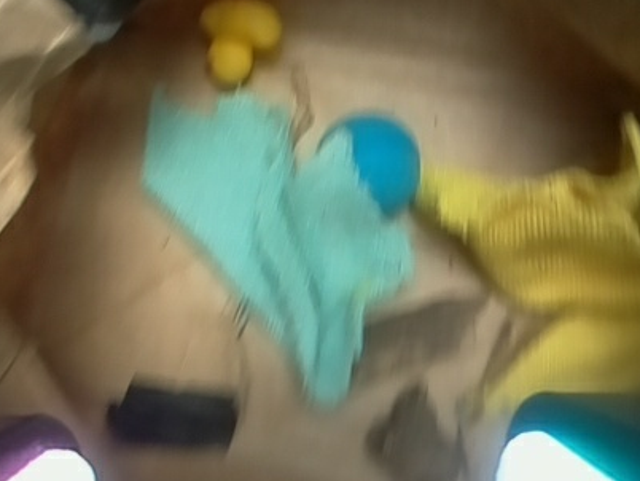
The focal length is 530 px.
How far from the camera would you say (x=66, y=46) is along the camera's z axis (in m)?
0.13

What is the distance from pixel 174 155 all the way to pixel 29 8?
0.09 meters

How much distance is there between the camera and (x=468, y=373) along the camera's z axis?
0.21 meters

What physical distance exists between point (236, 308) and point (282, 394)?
39 mm

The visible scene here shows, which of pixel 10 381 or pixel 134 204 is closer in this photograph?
pixel 10 381

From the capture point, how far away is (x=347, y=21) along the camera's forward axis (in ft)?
0.70

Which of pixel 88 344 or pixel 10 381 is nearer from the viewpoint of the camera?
pixel 10 381

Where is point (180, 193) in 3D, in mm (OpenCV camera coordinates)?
(-56, -19, 210)

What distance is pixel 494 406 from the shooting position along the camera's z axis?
0.20 meters

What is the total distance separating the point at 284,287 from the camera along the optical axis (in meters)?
0.19

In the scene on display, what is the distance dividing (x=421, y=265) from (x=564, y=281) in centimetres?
5.2

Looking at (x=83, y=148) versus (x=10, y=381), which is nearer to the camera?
(x=10, y=381)

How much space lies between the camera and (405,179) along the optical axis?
0.19m

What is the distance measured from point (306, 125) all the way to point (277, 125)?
0.01m

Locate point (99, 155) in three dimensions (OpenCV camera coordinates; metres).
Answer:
(-0.092, -0.036, 0.213)

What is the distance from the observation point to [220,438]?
0.20 metres

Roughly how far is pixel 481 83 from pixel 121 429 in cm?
20.0

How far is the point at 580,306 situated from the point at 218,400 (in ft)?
0.46

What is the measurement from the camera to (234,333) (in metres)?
0.21

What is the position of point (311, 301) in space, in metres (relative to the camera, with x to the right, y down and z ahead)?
(-0.003, 0.022, 0.192)

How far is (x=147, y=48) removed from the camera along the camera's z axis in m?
0.22
